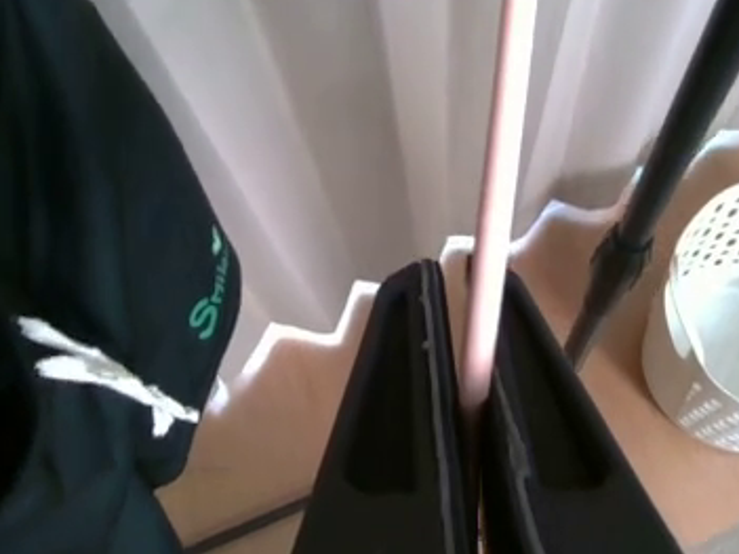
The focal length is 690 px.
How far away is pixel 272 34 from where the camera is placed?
0.789m

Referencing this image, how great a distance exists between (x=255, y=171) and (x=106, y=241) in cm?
50.6

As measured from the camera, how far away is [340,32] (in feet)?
2.580

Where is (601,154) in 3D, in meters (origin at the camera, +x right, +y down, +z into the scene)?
(0.417, -0.218, 1.223)

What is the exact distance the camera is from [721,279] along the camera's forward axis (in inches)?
49.65

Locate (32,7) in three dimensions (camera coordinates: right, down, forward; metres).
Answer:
(-0.155, -0.124, 0.330)

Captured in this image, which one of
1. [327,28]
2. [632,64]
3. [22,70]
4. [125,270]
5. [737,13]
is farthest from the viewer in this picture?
[632,64]

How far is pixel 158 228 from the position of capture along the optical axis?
0.459 metres

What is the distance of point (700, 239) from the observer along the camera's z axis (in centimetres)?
113.7

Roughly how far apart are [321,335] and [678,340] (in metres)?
0.666

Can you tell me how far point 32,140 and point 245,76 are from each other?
463 mm

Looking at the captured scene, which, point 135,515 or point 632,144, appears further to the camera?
point 632,144

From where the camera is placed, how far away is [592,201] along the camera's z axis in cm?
135.8

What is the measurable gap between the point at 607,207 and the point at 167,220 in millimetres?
1116

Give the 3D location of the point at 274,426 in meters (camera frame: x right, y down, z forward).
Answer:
(-0.174, 0.283, 1.291)

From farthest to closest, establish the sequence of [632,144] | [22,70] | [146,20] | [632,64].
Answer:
1. [632,144]
2. [632,64]
3. [146,20]
4. [22,70]

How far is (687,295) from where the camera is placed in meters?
1.277

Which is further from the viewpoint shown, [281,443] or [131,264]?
[281,443]

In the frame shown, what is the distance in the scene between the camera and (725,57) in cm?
29.8

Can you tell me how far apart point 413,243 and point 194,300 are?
716mm

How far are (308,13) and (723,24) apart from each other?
557 mm

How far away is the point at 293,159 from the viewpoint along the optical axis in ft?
3.137

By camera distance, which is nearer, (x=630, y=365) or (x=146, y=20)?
(x=146, y=20)
